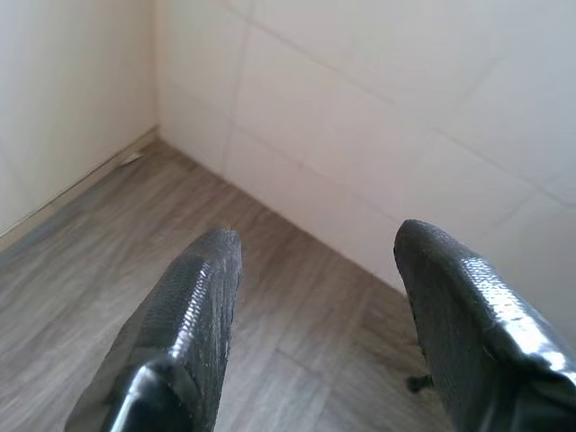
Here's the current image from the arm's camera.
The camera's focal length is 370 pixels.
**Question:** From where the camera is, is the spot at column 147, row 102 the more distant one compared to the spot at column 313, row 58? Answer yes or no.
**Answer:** yes

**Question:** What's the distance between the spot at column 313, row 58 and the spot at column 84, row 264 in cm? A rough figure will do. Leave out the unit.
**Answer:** 66

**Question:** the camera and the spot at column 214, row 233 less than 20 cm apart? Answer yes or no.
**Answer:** yes

